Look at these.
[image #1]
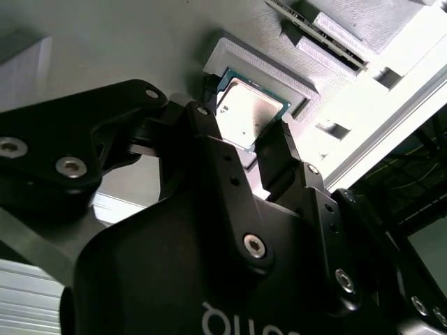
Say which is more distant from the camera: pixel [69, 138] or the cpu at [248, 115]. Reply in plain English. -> Between pixel [69, 138] and the cpu at [248, 115], the greater distance from the camera belongs to the cpu at [248, 115].
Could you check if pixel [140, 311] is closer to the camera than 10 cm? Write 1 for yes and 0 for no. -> 1
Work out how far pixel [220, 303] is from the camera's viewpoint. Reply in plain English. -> From the lens, pixel [220, 303] is about 6.1 cm away.
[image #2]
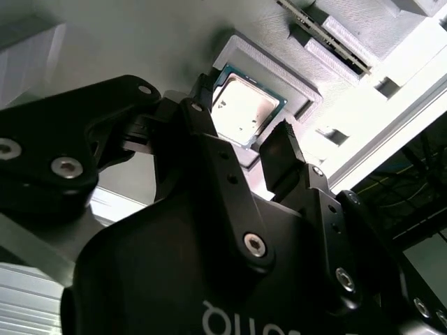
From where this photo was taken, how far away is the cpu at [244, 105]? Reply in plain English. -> From where the picture was taken, the cpu at [244, 105] is about 14.2 cm away.
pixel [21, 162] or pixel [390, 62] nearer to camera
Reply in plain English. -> Of pixel [21, 162] and pixel [390, 62], the camera is closer to pixel [21, 162].
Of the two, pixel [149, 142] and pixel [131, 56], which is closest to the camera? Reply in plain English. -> Measured from the camera, the closer of pixel [149, 142] and pixel [131, 56] is pixel [149, 142].
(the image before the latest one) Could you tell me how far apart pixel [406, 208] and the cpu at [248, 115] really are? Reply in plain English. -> The Euclidean distance from pixel [406, 208] to the cpu at [248, 115] measures 168.2 cm.
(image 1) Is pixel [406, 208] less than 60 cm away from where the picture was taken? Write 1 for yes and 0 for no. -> 0
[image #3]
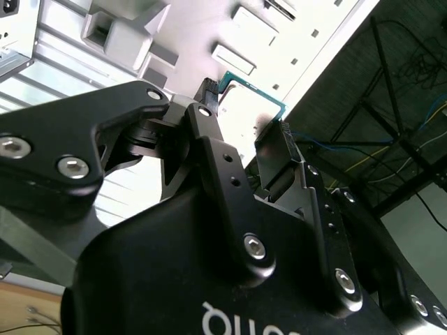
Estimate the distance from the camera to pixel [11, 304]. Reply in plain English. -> The estimated depth of pixel [11, 304] from the camera is 95.8 cm.
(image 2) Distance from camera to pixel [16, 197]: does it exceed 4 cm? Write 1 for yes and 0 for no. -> 1
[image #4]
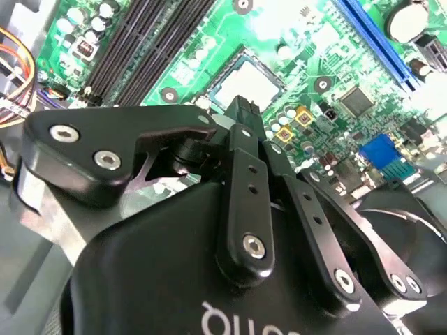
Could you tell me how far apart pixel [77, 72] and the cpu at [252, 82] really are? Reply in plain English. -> The Euclidean distance from pixel [77, 72] to the cpu at [252, 82] measures 11.6 cm.
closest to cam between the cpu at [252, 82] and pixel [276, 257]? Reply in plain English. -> Between the cpu at [252, 82] and pixel [276, 257], the one that comes first in depth is pixel [276, 257].
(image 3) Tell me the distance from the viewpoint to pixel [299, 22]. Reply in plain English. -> Pixel [299, 22] has a depth from the camera of 32.7 cm.
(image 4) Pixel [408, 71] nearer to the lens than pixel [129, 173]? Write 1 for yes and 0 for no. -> 0
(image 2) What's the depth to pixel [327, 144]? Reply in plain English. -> Pixel [327, 144] lies at roughly 18.3 cm from the camera.
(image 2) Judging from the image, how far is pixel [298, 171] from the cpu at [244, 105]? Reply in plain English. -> The segment joining pixel [298, 171] and the cpu at [244, 105] has a length of 4.3 cm.
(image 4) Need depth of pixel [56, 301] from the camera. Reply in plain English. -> The distance from the camera to pixel [56, 301] is 21.5 cm.
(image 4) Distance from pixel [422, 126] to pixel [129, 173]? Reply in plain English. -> From pixel [129, 173] to pixel [422, 126] it is 21.1 cm.
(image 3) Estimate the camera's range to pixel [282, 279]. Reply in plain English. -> Seen from the camera, pixel [282, 279] lies at a depth of 7.3 cm.
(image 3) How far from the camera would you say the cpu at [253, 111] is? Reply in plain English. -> From the look of it, the cpu at [253, 111] is 14.9 cm from the camera.
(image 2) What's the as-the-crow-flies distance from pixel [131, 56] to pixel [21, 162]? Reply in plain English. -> The actual distance between pixel [131, 56] and pixel [21, 162] is close to 9.6 cm.
